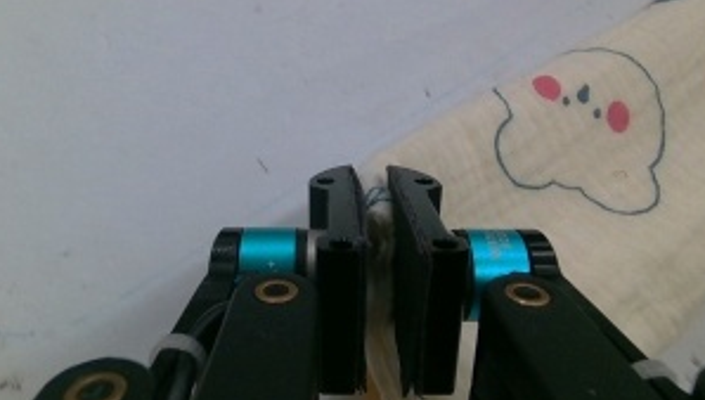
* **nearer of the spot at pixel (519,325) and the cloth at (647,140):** The spot at pixel (519,325).
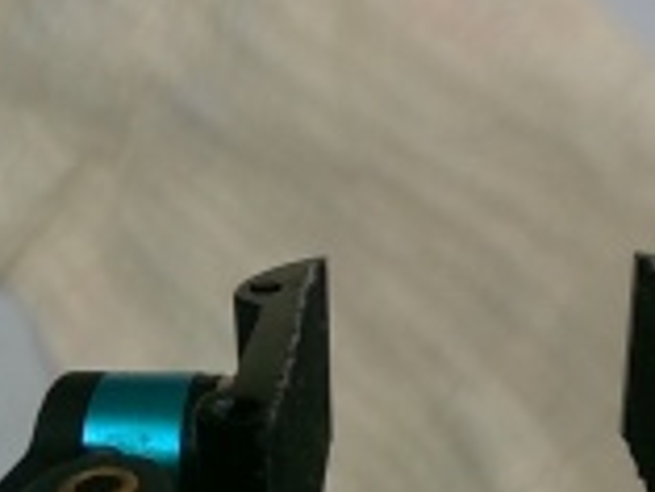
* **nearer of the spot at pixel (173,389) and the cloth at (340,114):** The spot at pixel (173,389).
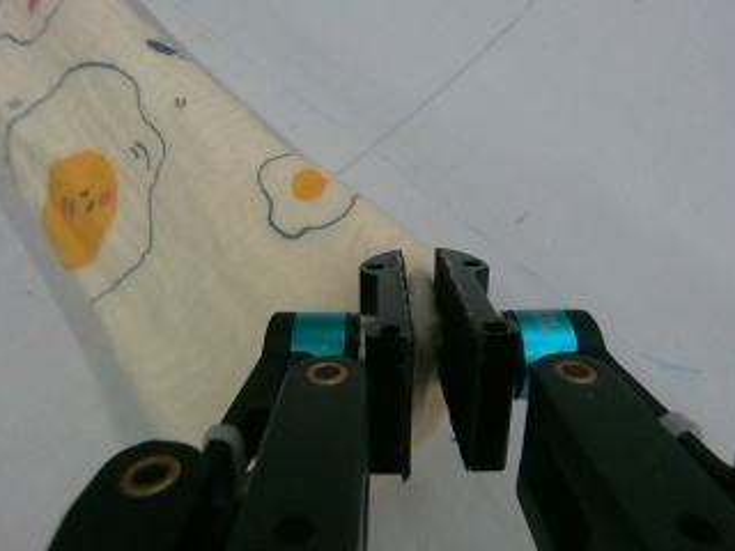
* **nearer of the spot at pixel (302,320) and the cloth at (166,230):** The spot at pixel (302,320).
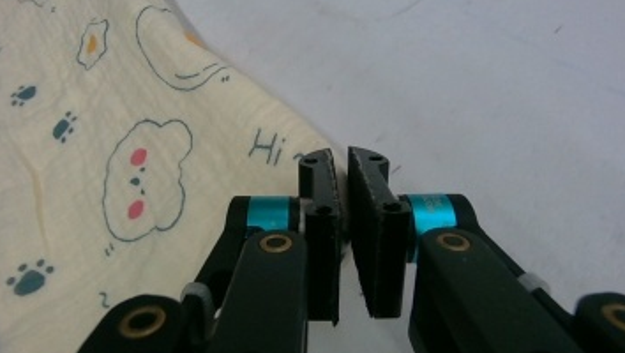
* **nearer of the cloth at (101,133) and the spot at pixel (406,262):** The spot at pixel (406,262).
